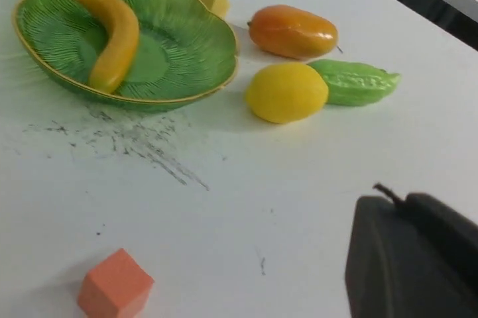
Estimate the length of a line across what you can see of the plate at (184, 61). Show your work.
Real size ≈ 24.3 cm
Edge pixels: (15, 8), (235, 71)
Size in the image = √((235 - 15)² + (71 - 8)²) = 229 px
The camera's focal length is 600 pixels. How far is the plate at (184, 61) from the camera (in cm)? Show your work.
Depth = focal length × real size / size in the image = 600 × 24.3 / 229 = 63.7 cm
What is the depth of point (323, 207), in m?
0.59
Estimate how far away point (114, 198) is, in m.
0.52
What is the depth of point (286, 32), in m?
0.73
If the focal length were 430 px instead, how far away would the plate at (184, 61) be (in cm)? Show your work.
Depth = focal length × real size / size in the image = 430 × 24.3 / 229 = 45.6 cm
